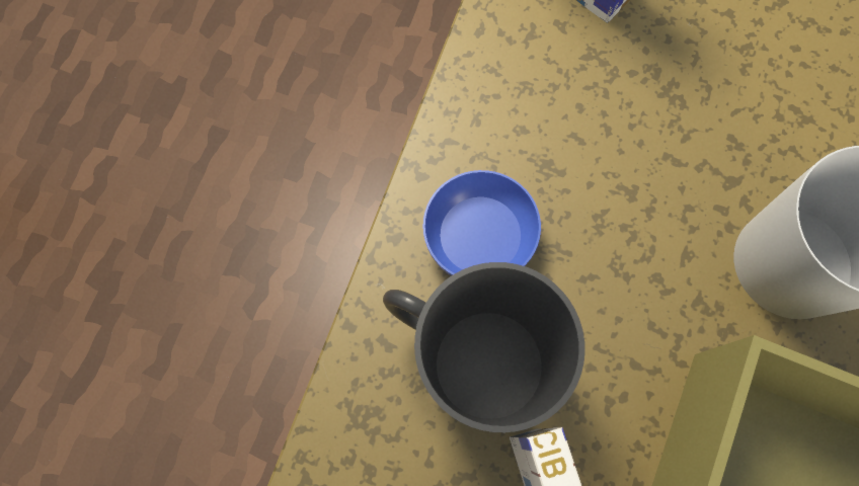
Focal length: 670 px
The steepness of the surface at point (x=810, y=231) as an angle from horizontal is 0°.
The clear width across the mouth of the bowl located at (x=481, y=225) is 7.9 centimetres.
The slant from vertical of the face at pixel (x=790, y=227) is 2°.
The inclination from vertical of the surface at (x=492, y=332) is 90°.
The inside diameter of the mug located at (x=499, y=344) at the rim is 8.4 centimetres.
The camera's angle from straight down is 16°.
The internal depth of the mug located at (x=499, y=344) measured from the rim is 11.1 centimetres.
